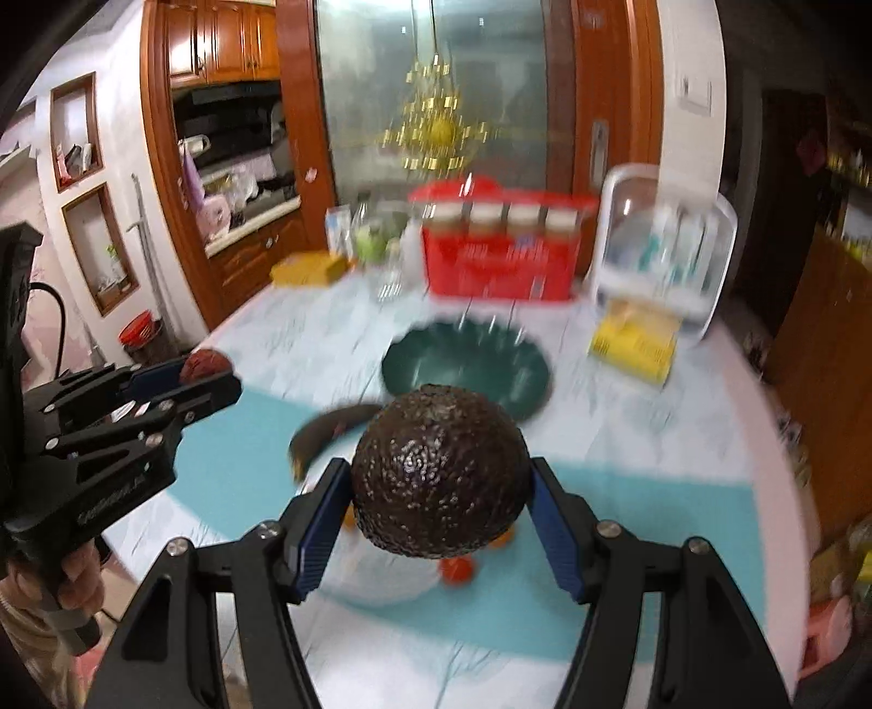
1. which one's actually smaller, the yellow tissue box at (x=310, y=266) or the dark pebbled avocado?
the dark pebbled avocado
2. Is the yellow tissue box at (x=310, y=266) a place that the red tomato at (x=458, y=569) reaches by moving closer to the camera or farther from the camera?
farther
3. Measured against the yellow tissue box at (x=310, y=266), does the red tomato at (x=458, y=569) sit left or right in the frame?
right
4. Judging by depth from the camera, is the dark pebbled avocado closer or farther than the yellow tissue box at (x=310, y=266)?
closer
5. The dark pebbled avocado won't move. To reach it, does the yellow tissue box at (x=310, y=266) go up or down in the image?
down
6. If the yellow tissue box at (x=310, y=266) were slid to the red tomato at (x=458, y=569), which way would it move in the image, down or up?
down
